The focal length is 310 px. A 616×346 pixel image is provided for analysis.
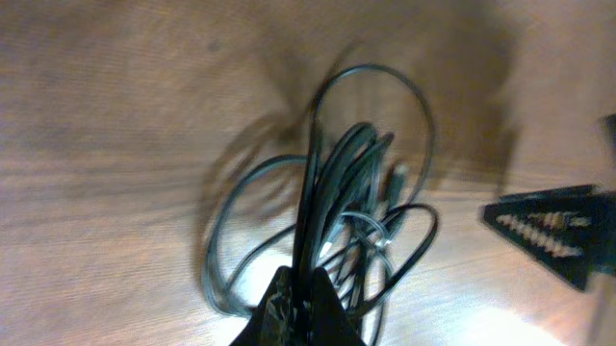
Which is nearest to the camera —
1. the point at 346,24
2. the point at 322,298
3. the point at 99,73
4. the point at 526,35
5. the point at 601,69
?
the point at 322,298

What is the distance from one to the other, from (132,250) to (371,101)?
0.16 metres

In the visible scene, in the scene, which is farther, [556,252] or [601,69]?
[601,69]

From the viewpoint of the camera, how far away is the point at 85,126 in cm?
12.8

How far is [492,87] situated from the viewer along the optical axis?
0.923ft

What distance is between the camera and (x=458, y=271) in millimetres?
320

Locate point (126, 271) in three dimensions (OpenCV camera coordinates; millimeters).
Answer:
(-87, 47, 149)

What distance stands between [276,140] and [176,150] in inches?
2.10

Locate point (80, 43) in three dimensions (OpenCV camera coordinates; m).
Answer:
(-0.090, -0.051, 0.121)

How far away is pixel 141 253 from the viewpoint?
5.93 inches

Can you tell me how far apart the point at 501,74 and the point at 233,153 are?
262 mm

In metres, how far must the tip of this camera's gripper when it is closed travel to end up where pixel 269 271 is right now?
0.10

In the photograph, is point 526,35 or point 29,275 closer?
point 29,275

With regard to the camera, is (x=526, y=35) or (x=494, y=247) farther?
(x=494, y=247)

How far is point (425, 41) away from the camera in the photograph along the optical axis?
0.22 metres

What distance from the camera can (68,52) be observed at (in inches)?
4.73

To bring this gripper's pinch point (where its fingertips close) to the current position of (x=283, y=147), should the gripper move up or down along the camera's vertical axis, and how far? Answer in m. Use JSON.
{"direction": "up", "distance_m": 0.049}

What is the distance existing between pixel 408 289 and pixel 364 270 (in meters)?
0.10

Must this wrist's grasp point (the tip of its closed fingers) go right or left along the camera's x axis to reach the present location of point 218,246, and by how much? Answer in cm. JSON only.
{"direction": "left", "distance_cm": 4.8}

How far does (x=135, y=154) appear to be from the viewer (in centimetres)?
14.0

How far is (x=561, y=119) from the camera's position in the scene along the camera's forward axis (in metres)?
0.38

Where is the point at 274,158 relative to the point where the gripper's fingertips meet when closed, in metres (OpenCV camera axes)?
(-0.018, -0.042, 0.083)

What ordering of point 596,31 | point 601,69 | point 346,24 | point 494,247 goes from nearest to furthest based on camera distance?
point 346,24
point 494,247
point 596,31
point 601,69

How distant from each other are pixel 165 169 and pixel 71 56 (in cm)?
5.7

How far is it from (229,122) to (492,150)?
26.3 centimetres

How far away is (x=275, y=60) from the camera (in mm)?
166

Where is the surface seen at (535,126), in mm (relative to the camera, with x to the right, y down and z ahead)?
(252, -52, 344)
